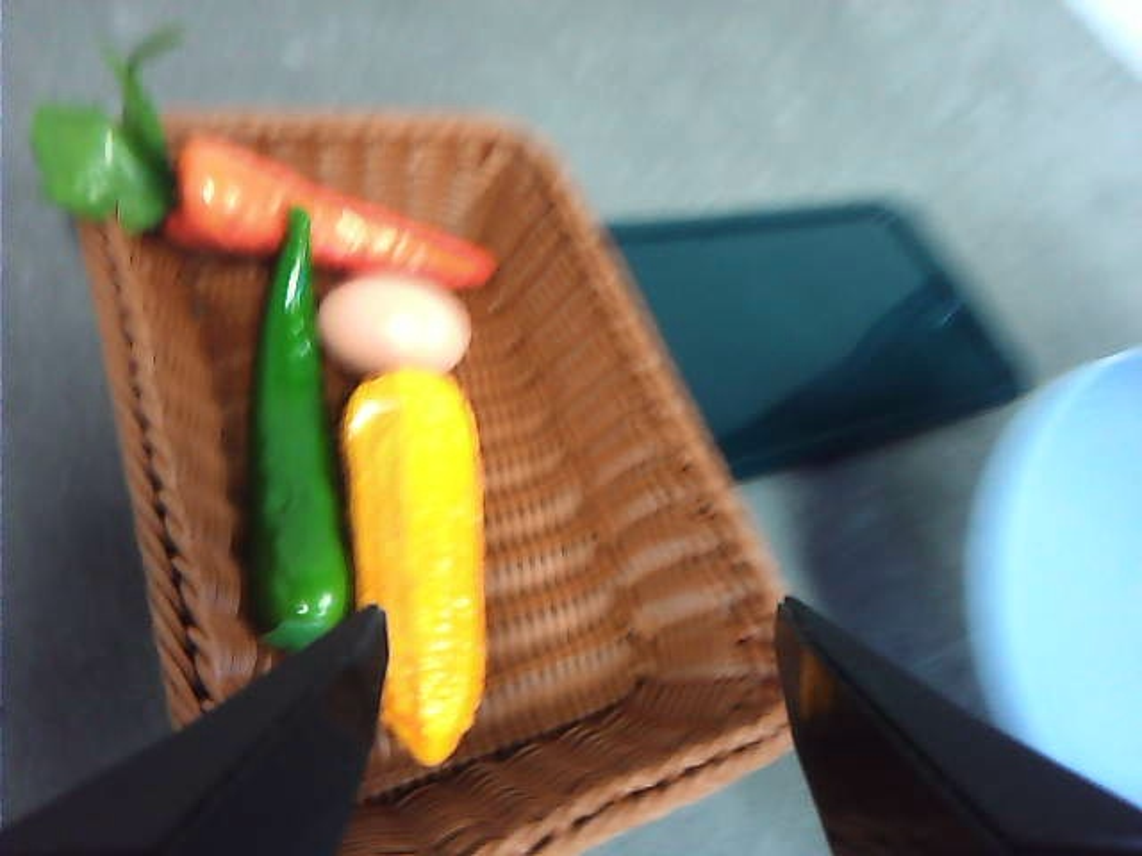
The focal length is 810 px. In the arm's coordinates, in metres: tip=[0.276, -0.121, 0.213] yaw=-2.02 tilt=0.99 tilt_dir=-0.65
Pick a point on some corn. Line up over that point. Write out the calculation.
Corn: at (420, 551)
Spot straight below the gripper: (438, 810)
Error right in the picture ≈ -0.016 m
Error up in the picture ≈ 0.075 m
Picture right, in the arm's axes = (cos(yaw), sin(yaw)) = (cos(-2.02), sin(-2.02)) = (-0.434, -0.901)
Picture up, in the arm's axes = (-sin(yaw), cos(yaw)) = (0.901, -0.434)
Move = error right * picture right + error up * picture up = -0.016 * (-0.434, -0.901) + 0.075 * (0.901, -0.434) = (0.075, -0.018) m
Target = tip + move = (0.276, -0.121) + (0.075, -0.018) = (0.351, -0.139) m
Length of the move = sqrt(0.075^2 + (-0.018)^2) = 0.077 m
Lined up before moving (within 0.02 m)? 0.077 >= 0.02, so no
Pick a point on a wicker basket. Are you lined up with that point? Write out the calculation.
Wicker basket: at (628, 591)
Spot straight below the gripper: (438, 810)
Error right in the picture ≈ 0.073 m
Error up in the picture ≈ 0.088 m
Picture right, in the arm's axes = (cos(yaw), sin(yaw)) = (cos(-2.02), sin(-2.02)) = (-0.434, -0.901)
Picture up, in the arm's axes = (-sin(yaw), cos(yaw)) = (0.901, -0.434)
Move = error right * picture right + error up * picture up = 0.073 * (-0.434, -0.901) + 0.088 * (0.901, -0.434) = (0.048, -0.104) m
Target = tip + move = (0.276, -0.121) + (0.048, -0.104) = (0.324, -0.225) m
Length of the move = sqrt(0.048^2 + (-0.104)^2) = 0.115 m
Lined up (within 0.02 m)? 0.115 >= 0.02, so no
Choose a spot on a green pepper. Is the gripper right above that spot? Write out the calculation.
Green pepper: at (295, 484)
Spot straight below the gripper: (438, 810)
Error right in the picture ≈ -0.061 m
Error up in the picture ≈ 0.101 m
Picture right, in the arm's axes = (cos(yaw), sin(yaw)) = (cos(-2.02), sin(-2.02)) = (-0.434, -0.901)
Picture up, in the arm's axes = (-sin(yaw), cos(yaw)) = (0.901, -0.434)
Move = error right * picture right + error up * picture up = -0.061 * (-0.434, -0.901) + 0.101 * (0.901, -0.434) = (0.117, 0.011) m
Target = tip + move = (0.276, -0.121) + (0.117, 0.011) = (0.393, -0.110) m
Length of the move = sqrt(0.117^2 + 0.011^2) = 0.118 m
Lined up (within 0.02 m)? 0.118 >= 0.02, so no
